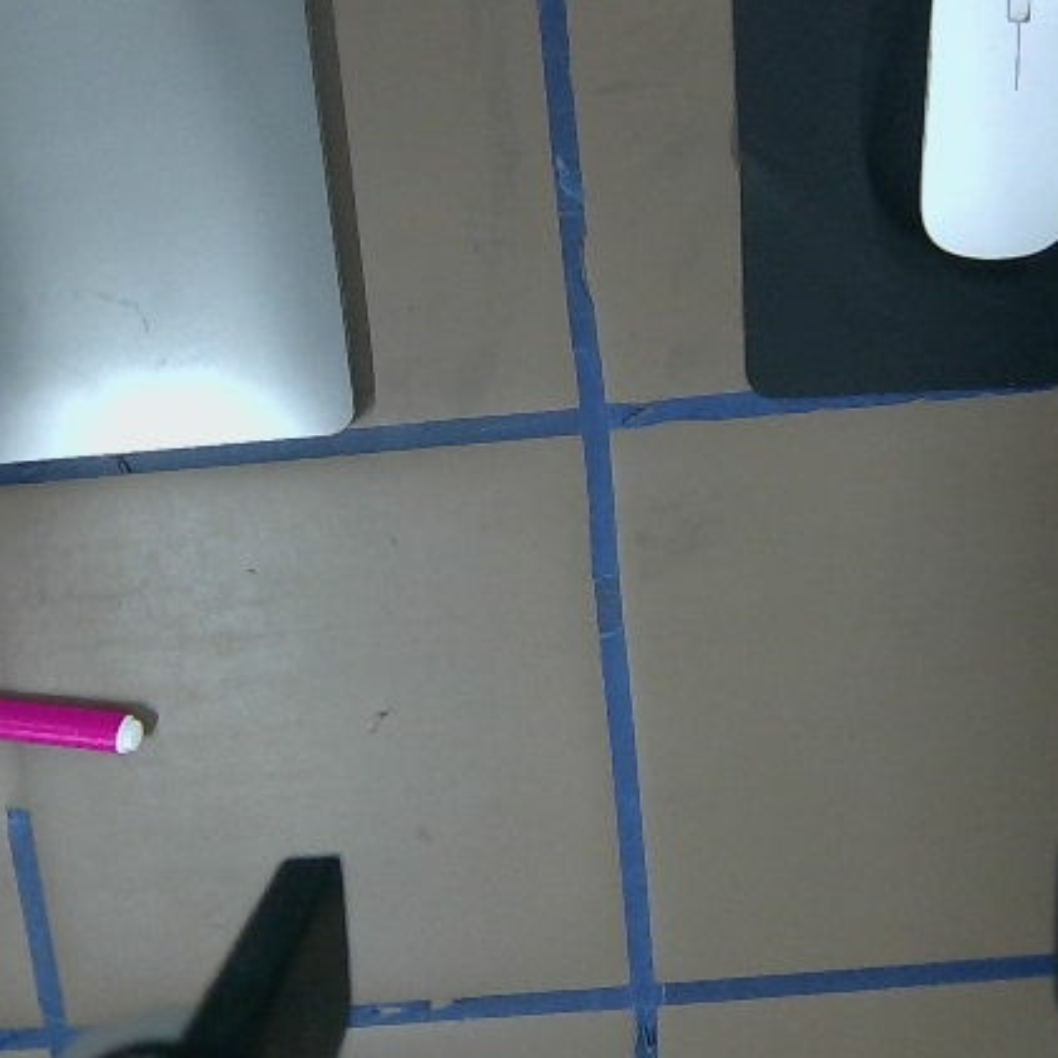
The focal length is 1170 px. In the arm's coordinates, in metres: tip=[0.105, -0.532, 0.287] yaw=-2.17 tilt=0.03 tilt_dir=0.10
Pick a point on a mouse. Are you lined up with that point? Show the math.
Mouse: pixel (1008, 86)
Where the gripper would land: (655, 535)
Error right in the picture ≈ 0.124 m
Error up in the picture ≈ 0.157 m
Picture right, in the arm's axes = (cos(yaw), sin(yaw)) = (cos(-2.17), sin(-2.17)) = (-0.564, -0.826)
Picture up, in the arm's axes = (-sin(yaw), cos(yaw)) = (0.826, -0.564)
Move = error right · picture right + error up · picture up = 0.124 · (-0.564, -0.826) + 0.157 · (0.826, -0.564) = (0.060, -0.191) m
Goal = tip + move = (0.105, -0.532) + (0.060, -0.191) = (0.165, -0.723) m
Length of the move = √(0.060² + (-0.191)²) = 0.200 m
Lined up (within 0.02 m)? 0.200 ≥ 0.02, so no
